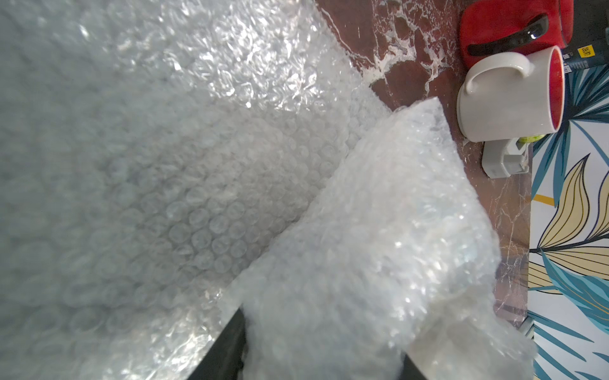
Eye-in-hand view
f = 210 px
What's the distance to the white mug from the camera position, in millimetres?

232 mm

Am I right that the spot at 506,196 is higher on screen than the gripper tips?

Yes

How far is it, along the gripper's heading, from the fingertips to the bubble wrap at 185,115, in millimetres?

51 mm

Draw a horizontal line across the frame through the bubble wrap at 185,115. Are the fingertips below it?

Yes

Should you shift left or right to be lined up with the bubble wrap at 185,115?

Left

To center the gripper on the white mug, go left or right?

Right

